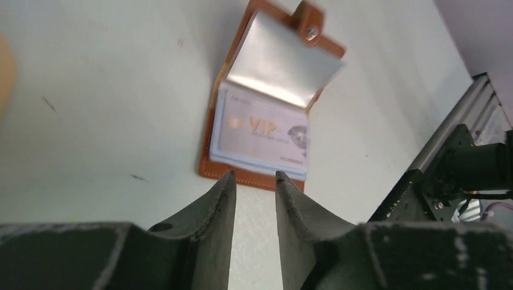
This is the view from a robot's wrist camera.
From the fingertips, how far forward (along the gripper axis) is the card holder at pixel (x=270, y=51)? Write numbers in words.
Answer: eleven centimetres
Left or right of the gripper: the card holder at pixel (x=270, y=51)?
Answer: right
